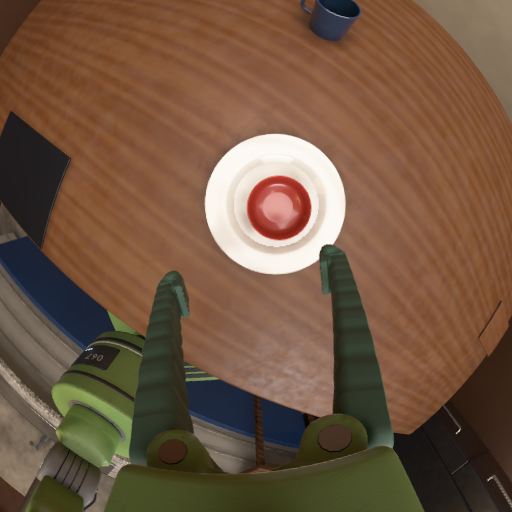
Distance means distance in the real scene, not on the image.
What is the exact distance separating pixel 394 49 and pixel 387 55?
47mm

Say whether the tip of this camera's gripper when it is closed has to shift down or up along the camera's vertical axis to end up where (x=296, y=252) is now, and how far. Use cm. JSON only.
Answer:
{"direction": "up", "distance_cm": 2.8}

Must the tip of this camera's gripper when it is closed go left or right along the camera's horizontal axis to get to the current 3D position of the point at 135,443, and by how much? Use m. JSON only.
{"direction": "left", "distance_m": 0.035}

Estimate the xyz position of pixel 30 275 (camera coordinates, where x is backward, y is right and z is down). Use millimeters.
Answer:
(-1010, -1585, 137)

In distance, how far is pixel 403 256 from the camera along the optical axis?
47.5 centimetres

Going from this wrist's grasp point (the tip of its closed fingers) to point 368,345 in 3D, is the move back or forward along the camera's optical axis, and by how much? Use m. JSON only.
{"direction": "back", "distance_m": 0.152}

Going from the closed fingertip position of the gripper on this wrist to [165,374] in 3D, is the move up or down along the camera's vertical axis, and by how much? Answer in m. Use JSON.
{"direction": "down", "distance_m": 0.032}

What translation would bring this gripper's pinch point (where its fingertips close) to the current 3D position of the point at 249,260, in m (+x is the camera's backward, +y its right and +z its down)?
(-0.217, -0.009, -0.012)

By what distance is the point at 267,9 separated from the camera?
1.014 ft

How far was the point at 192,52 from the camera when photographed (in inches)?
13.49

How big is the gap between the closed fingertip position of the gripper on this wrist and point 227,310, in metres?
0.288

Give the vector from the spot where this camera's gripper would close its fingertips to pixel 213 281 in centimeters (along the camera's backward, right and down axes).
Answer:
(-24.4, -8.7, 3.4)

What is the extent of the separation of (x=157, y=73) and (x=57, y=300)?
4.952 feet

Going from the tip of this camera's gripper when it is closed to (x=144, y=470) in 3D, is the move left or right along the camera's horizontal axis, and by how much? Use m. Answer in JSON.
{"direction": "left", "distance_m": 0.023}

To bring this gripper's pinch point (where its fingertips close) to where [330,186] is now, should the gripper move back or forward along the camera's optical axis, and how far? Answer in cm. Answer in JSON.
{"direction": "forward", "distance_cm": 18.3}

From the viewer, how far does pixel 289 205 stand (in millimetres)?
428

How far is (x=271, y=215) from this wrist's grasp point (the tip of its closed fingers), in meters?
0.226

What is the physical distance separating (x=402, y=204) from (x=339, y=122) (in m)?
0.237

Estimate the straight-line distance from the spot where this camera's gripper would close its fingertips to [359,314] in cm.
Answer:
14.1

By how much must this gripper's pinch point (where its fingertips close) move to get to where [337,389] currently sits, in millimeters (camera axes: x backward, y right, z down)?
(167, 33, 26)
